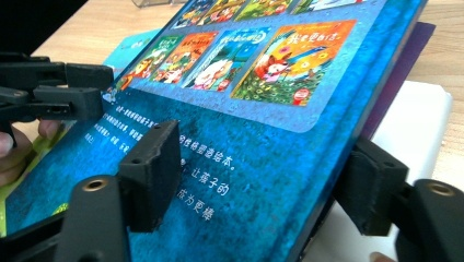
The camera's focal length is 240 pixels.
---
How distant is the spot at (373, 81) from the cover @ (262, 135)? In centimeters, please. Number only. 4.1
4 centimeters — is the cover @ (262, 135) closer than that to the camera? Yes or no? no
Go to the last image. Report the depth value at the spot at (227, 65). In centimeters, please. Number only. 13.5
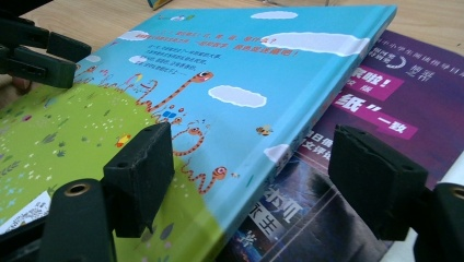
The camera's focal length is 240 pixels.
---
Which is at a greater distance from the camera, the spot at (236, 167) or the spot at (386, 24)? spot at (386, 24)
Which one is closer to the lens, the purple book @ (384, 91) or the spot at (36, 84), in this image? purple book @ (384, 91)
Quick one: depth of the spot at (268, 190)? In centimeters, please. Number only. 10.9
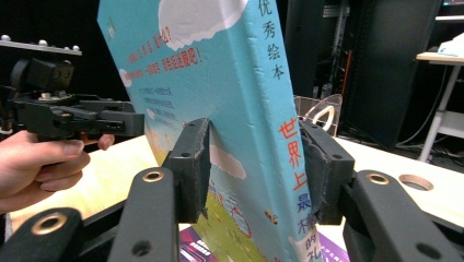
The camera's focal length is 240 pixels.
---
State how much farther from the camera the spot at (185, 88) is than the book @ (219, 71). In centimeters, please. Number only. 3.8
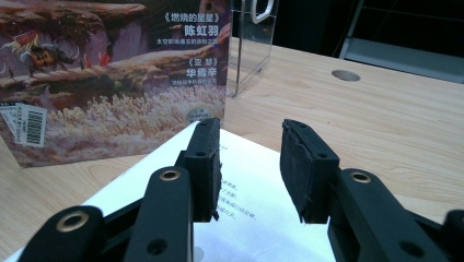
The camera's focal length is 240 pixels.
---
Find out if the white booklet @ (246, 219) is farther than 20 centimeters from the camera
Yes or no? no
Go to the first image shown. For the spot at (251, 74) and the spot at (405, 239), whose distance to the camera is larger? spot at (251, 74)
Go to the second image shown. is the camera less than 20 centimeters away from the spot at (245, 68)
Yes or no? yes
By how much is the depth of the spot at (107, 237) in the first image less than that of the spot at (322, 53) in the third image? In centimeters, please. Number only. 179.7
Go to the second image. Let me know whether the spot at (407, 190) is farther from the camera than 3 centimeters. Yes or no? yes
